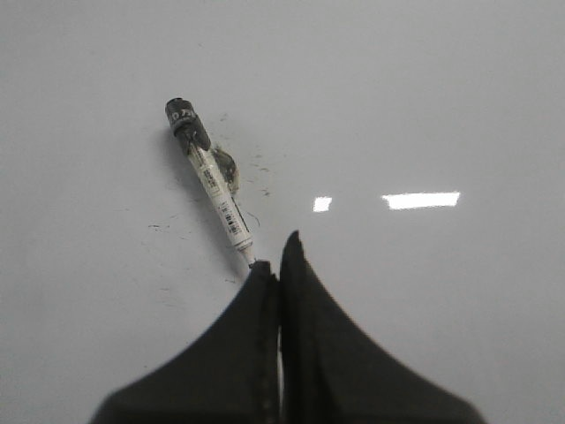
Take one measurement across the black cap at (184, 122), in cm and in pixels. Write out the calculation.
Real span: about 3.6 cm
Endpoints: (173, 99), (195, 143)
Span in the image = sqrt((195 - 173)^2 + (143 - 99)^2) = 49 px
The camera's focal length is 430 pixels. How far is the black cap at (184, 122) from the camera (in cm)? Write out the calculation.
Depth = focal length * real span / span in the image = 430 * 3.6 / 49 = 31.6 cm
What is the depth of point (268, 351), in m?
0.08
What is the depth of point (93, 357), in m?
0.32
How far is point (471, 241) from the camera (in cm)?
32.5
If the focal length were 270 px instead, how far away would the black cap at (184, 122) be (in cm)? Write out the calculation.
Depth = focal length * real span / span in the image = 270 * 3.6 / 49 = 19.8 cm
